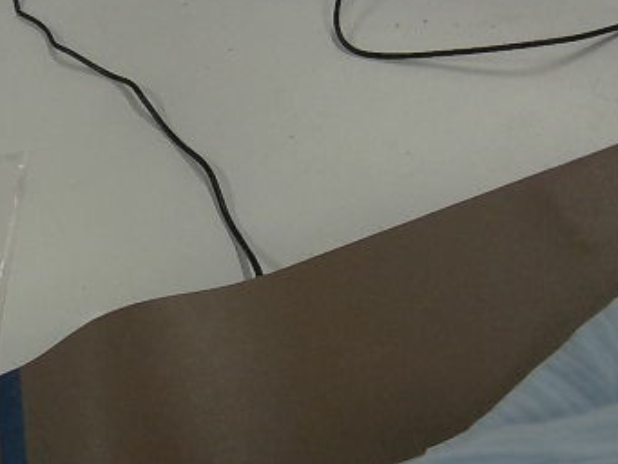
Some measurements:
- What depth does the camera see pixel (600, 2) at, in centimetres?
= 49.0
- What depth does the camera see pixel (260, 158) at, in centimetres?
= 47.8
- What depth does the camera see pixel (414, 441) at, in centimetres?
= 25.4
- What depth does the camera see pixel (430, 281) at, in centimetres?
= 28.5
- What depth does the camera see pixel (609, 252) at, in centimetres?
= 27.8
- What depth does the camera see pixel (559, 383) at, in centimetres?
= 24.5
